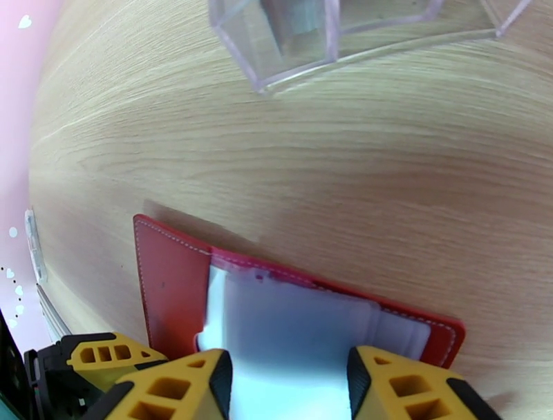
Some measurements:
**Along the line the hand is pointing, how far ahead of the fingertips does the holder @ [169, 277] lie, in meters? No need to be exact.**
approx. 0.05 meters

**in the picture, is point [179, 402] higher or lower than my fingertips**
lower

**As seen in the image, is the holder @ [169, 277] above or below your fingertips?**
above

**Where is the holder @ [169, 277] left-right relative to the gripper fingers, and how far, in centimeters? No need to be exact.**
left 6 centimeters

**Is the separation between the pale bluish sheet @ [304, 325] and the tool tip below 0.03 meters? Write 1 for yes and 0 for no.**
1

